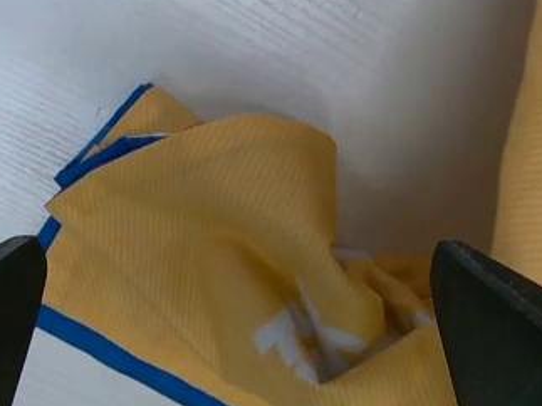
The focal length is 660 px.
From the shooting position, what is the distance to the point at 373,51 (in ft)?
0.914

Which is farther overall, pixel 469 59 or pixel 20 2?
pixel 469 59

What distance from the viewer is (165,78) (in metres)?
0.270

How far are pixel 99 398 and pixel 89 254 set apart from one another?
0.260ft

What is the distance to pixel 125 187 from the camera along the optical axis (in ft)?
0.781

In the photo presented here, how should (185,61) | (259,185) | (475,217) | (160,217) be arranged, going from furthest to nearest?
1. (475,217)
2. (185,61)
3. (160,217)
4. (259,185)

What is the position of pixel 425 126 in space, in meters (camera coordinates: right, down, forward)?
(0.069, -0.034, 0.292)

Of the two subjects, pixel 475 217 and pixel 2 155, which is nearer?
pixel 2 155

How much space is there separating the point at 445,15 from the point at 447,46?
13mm

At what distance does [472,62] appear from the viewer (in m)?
0.286

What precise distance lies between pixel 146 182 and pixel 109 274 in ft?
0.221

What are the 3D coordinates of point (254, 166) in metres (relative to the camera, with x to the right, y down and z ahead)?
(-0.006, -0.012, 0.215)

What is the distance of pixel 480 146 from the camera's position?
0.979 feet

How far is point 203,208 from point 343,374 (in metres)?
0.073

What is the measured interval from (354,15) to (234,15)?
0.051m

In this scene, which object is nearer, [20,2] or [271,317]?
[271,317]

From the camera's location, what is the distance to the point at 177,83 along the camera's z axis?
0.272m

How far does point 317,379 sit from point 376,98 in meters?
0.125

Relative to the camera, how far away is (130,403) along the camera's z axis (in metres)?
0.315

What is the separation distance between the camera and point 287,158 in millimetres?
217

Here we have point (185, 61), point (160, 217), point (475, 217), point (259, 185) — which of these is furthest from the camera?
point (475, 217)

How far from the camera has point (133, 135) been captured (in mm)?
261

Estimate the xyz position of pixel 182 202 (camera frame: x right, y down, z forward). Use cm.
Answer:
(-3.1, 0.0, 23.1)
